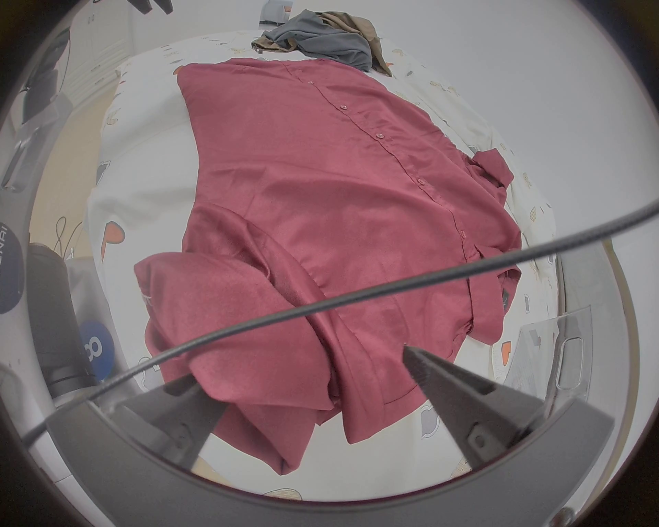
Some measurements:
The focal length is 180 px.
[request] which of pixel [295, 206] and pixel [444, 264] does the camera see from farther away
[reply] Pixel [444, 264].
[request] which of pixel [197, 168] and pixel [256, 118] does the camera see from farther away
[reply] Pixel [256, 118].
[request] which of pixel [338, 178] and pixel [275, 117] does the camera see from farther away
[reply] Pixel [275, 117].
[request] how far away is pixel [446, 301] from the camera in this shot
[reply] 16.7 centimetres.
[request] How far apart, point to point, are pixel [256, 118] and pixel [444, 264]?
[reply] 28.8 centimetres.
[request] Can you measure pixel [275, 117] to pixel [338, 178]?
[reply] 13.8 centimetres.
